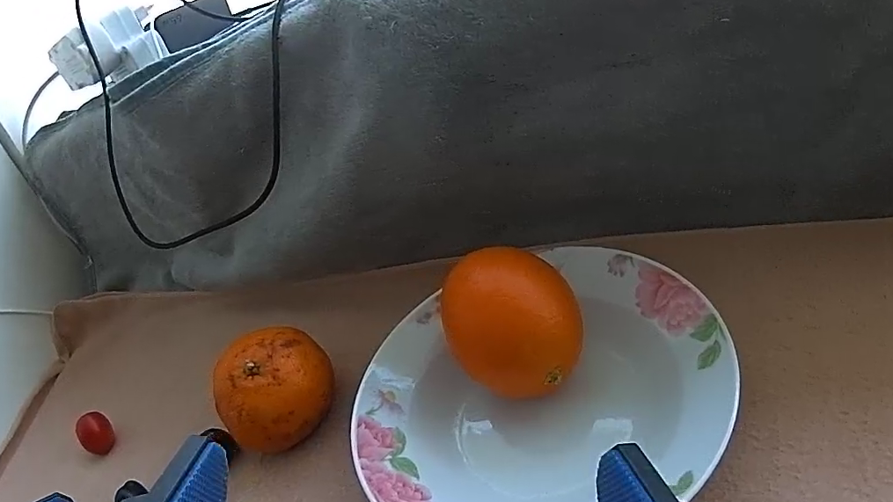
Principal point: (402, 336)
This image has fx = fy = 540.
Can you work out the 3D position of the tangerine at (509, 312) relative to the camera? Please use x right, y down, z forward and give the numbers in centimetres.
(4.3, 0.4, 22.9)

